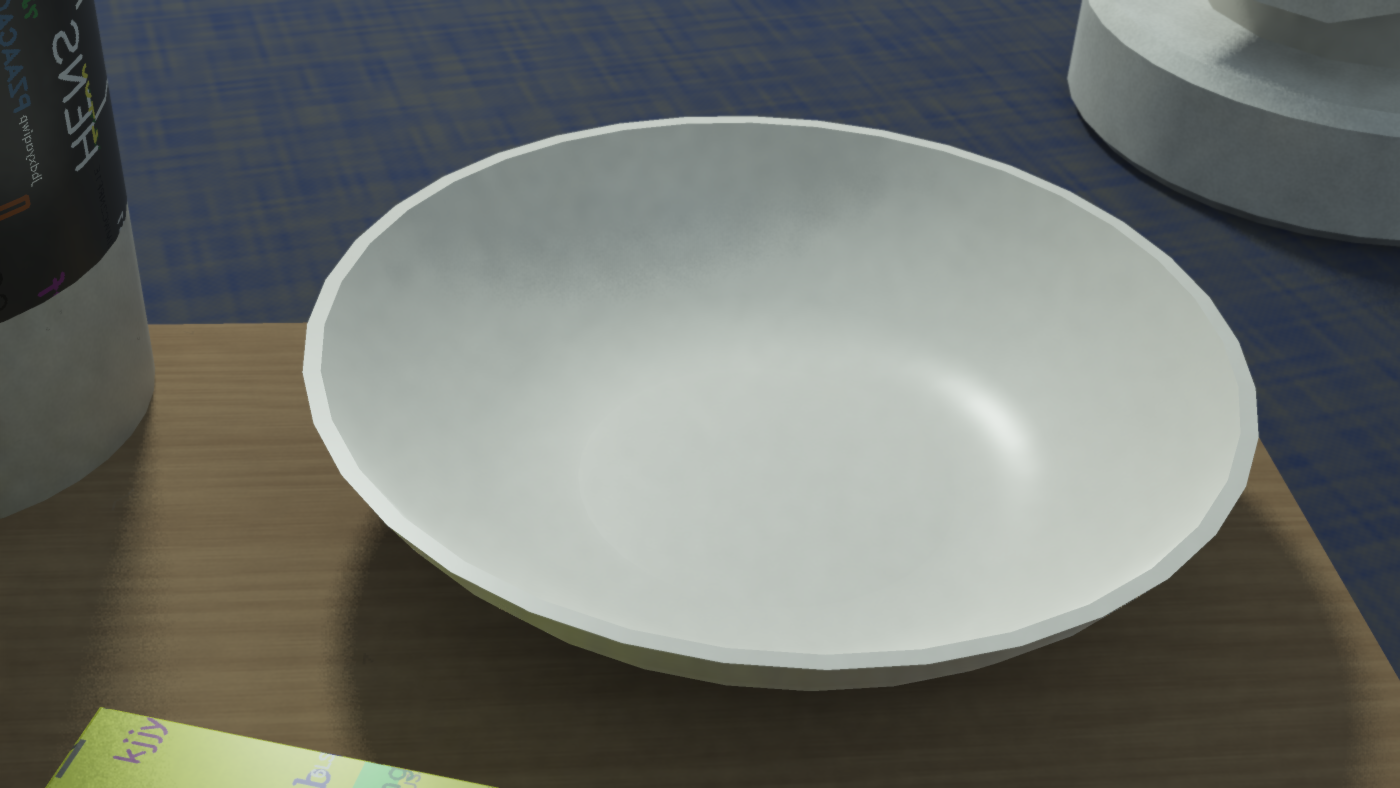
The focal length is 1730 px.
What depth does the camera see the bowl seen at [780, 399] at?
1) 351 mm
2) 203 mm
1)
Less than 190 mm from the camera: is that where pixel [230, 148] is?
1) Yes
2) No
2)
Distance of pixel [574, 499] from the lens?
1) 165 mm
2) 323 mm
2)
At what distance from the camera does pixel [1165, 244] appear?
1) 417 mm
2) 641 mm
1)
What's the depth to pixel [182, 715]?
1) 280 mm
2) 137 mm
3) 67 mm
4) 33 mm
1)
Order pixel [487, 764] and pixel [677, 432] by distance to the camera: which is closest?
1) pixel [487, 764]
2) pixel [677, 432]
1)
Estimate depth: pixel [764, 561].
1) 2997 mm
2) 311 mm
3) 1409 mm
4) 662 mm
2)
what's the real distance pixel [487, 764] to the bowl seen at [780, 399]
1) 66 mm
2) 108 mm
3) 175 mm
2)
